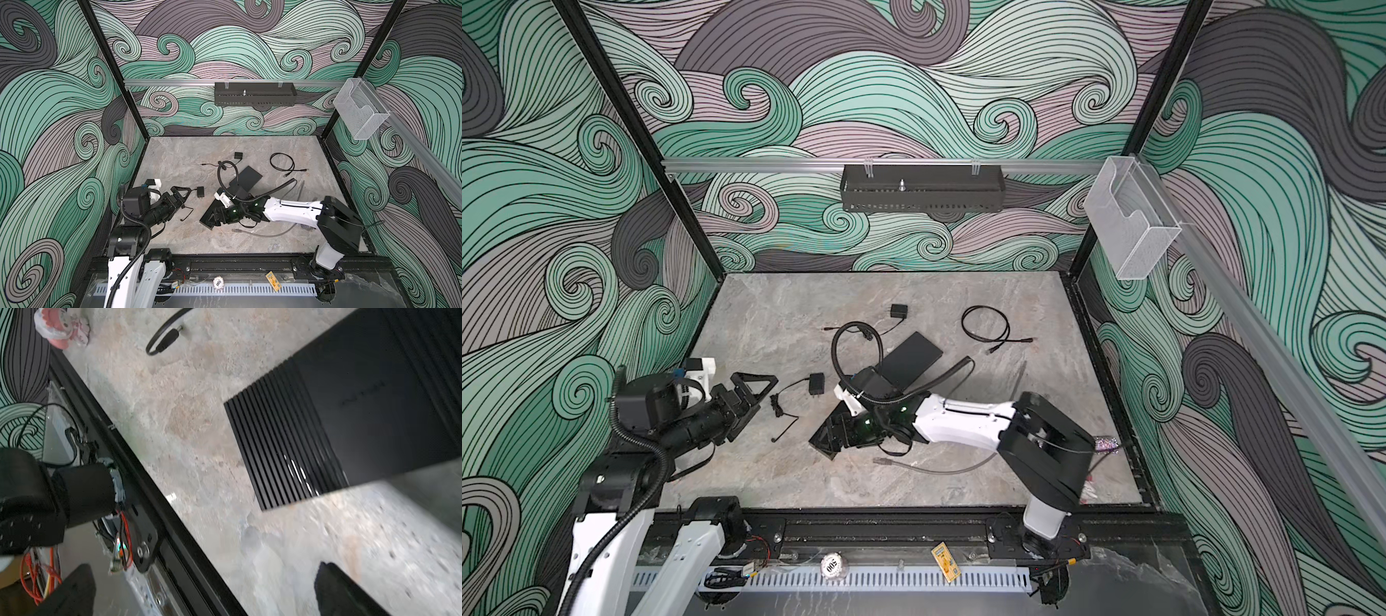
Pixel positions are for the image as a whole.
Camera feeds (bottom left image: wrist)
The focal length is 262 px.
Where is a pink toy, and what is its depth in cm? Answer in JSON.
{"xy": [62, 326], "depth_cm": 32.9}
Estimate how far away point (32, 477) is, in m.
0.237
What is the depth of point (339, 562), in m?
0.147
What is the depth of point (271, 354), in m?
0.167
